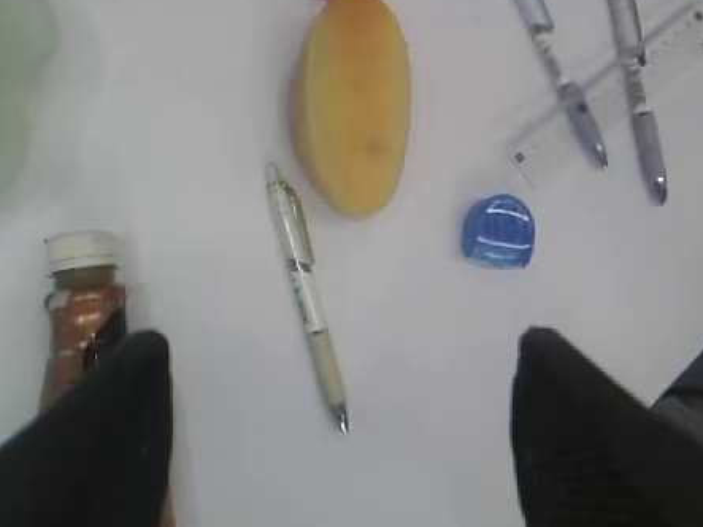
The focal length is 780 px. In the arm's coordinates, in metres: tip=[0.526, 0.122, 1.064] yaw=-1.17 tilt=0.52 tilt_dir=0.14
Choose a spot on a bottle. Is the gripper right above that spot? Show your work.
Bottle: pixel (86, 302)
Where the gripper would land: (253, 312)
Error right in the image ≈ -0.079 m
Error up in the image ≈ 0.006 m
Image right, in the arm's axes = (cos(yaw), sin(yaw)) = (cos(-1.17), sin(-1.17)) = (0.390, -0.921)
Image up, in the arm's axes = (-sin(yaw), cos(yaw)) = (0.921, 0.390)
Move = error right × image right + error up × image up = -0.079 × (0.390, -0.921) + 0.006 × (0.921, 0.390) = (-0.025, 0.075) m
Target = tip + move = (0.526, 0.122) + (-0.025, 0.075) = (0.501, 0.197) m
Length of the move = √((-0.025)² + 0.075²) = 0.079 m
Lined up (within 0.02 m)? 0.079 ≥ 0.02, so no
